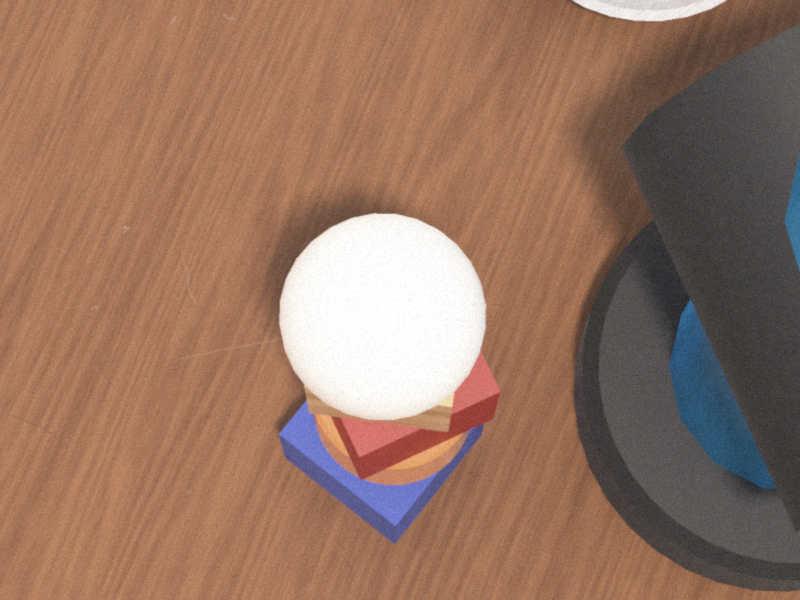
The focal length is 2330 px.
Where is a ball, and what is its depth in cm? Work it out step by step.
Pixel: (382, 316)
Endpoints: (280, 317), (485, 317)
Apparent size = 485 - 280 = 205 px
Physical size: about 4.2 cm
Distance from the camera = focal length * physical size / apparent size = 2330 * 4.2 / 205 = 47.7 cm
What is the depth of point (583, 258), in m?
0.646
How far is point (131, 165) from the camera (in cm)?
65.1
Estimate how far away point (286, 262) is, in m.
0.645
